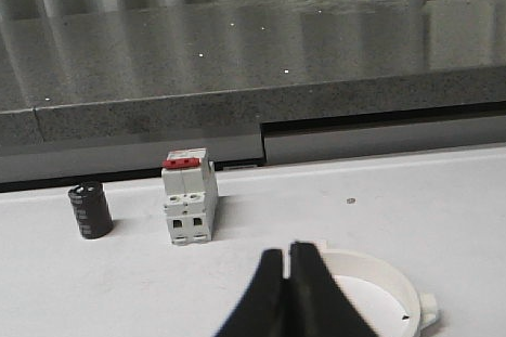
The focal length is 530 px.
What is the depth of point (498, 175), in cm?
53.1
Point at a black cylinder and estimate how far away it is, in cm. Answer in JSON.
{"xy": [87, 196], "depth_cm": 48.5}
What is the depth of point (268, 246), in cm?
46.0
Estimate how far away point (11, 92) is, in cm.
61.2
